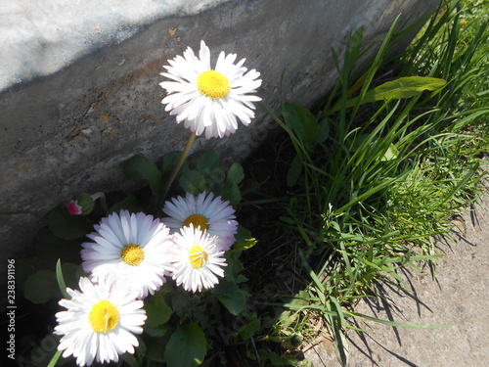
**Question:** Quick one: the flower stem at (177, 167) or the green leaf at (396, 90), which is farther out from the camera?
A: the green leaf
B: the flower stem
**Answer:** A: the green leaf

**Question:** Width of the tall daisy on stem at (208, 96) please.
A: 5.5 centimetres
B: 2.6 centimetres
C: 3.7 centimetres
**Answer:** C: 3.7 centimetres

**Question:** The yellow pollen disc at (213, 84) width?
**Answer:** 1.3 centimetres

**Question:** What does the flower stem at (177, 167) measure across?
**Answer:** 0.2 centimetres

